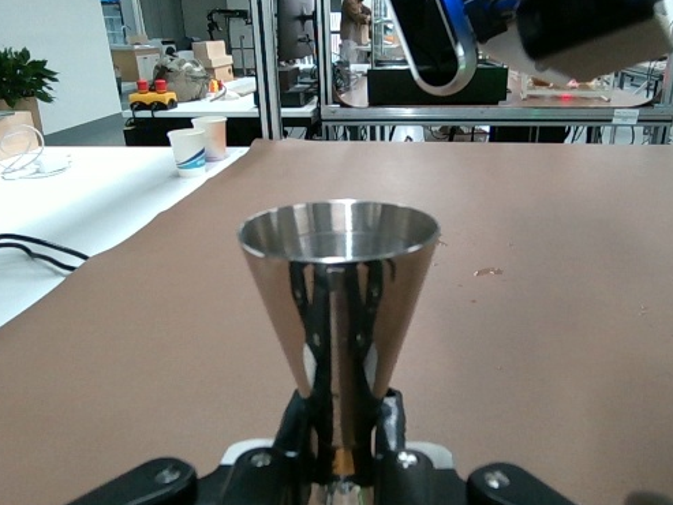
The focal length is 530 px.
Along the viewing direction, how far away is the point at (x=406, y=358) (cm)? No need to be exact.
44

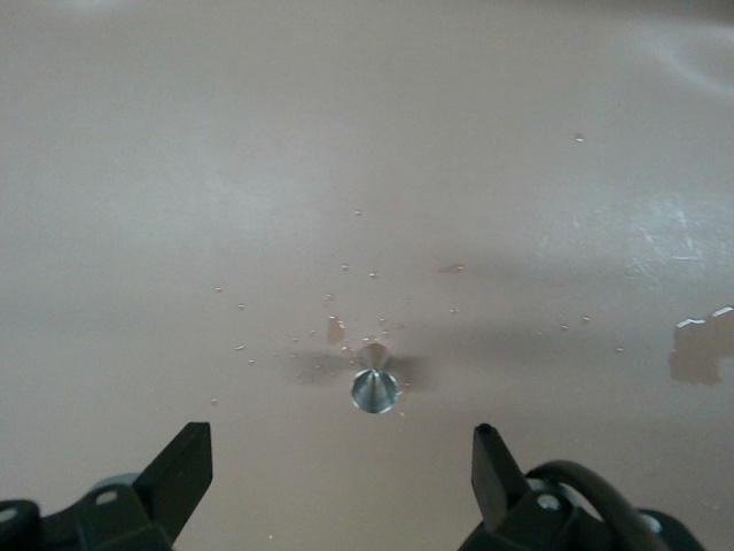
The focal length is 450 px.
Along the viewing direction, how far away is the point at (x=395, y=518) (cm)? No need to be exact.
59

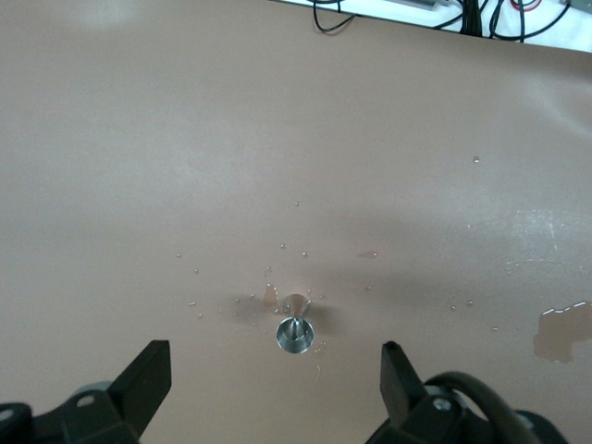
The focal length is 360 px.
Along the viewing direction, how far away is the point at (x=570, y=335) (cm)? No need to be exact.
57

